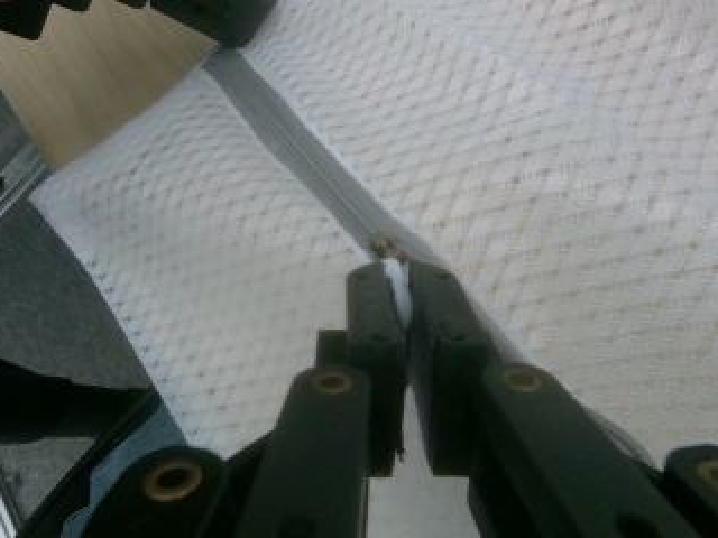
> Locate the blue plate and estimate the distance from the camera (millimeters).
I don't see a blue plate.
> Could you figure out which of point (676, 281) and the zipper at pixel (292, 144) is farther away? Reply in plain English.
the zipper at pixel (292, 144)
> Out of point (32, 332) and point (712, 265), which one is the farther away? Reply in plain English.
Probably point (32, 332).
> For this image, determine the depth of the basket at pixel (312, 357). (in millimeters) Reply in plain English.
I can't find the basket in this picture.
